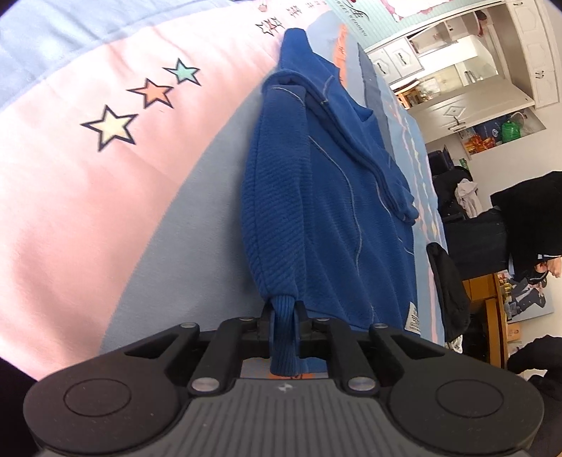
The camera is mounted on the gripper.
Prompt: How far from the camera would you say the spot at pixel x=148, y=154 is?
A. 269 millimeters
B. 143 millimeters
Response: B

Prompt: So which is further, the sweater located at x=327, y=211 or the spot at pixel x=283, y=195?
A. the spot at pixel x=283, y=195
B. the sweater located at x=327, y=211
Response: B

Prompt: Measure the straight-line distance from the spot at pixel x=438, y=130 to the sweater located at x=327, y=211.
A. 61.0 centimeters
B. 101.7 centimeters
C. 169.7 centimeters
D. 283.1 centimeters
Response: D

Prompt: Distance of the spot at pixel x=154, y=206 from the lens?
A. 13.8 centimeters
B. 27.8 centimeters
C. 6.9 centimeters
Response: A

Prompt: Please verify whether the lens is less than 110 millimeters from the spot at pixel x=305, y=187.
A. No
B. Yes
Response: A

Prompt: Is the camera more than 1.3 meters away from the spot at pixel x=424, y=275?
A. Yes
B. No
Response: B

